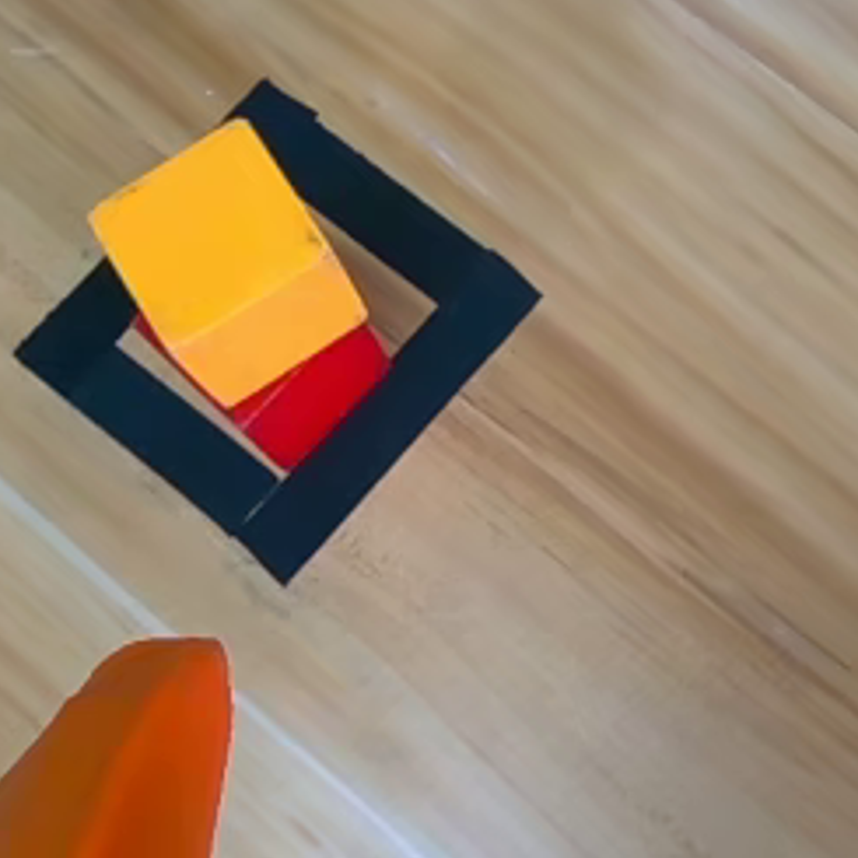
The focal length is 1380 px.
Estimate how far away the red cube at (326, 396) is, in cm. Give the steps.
Real size ≈ 4.0 cm
Opposite edges: (257, 443), (388, 356)
Size in pixels = √((388 − 257)² + (443 − 356)²) = 157 px
Distance from the camera = focal length × real size ÷ size in pixels = 1380 × 4.0 ÷ 157 = 35.2 cm
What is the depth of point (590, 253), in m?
0.363
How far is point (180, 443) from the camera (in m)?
0.362
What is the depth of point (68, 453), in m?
0.364
